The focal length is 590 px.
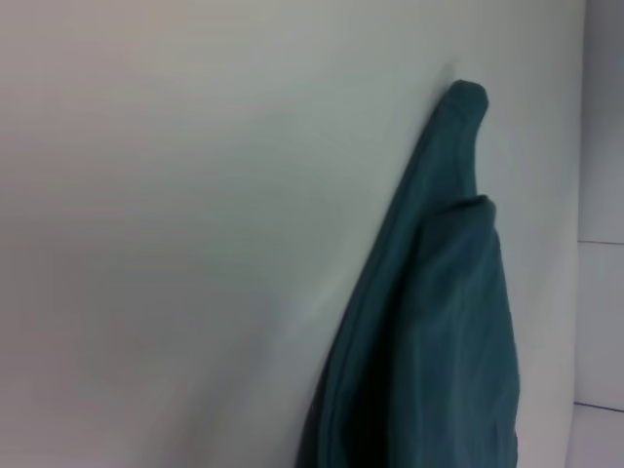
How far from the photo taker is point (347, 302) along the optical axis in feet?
0.642

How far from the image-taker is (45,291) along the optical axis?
9.4 centimetres

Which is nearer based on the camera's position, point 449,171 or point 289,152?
point 289,152

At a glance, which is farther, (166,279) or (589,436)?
(589,436)

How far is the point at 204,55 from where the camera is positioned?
0.407 feet

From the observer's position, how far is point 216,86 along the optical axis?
12.8 centimetres

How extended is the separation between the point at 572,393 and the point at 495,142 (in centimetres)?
87.1

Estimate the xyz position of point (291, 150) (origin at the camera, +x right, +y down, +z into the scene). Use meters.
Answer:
(-0.004, -0.023, 0.157)

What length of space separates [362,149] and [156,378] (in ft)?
0.359

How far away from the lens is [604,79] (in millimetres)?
821

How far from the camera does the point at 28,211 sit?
9.1cm

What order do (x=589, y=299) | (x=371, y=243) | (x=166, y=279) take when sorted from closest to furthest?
(x=166, y=279) < (x=371, y=243) < (x=589, y=299)

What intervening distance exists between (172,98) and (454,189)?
185mm

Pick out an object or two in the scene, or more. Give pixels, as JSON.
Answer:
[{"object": "shirt", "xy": [439, 323]}]

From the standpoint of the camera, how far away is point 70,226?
9.8 cm

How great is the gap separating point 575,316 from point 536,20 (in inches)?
27.19

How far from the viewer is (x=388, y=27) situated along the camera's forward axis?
0.211 m

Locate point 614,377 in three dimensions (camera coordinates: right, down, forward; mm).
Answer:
(552, 250, 1071)
